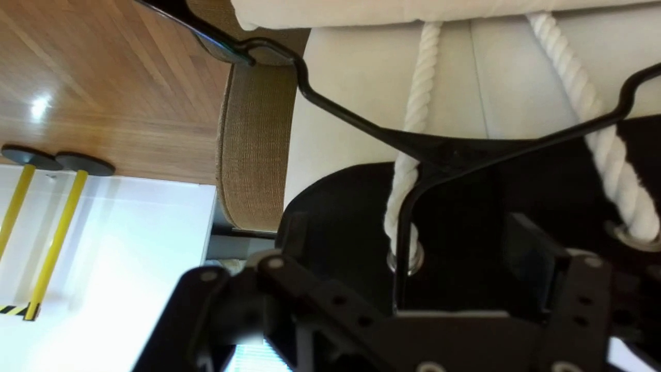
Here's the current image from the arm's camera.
### How far back from the lens is the point at [2, 301]?
Close to 2497 millimeters.

### How far back from the lens is the point at [106, 333]?
Close to 2516 millimeters.

### How far back from the lens is the point at [579, 130]?
Close to 202 millimeters.

